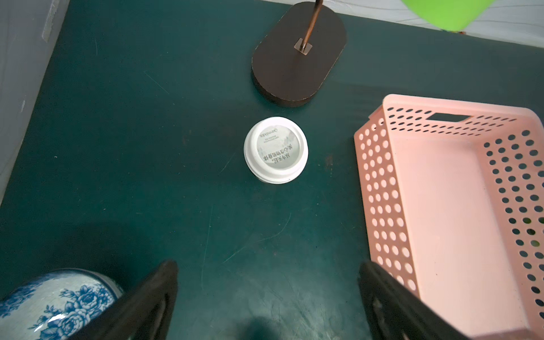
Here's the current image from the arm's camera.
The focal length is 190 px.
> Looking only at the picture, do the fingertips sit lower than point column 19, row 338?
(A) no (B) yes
A
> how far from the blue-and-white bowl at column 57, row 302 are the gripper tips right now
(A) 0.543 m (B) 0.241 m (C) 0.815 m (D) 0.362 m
B
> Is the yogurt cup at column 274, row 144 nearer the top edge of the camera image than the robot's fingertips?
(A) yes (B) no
A
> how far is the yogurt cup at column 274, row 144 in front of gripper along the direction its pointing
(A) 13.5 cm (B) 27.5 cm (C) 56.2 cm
A
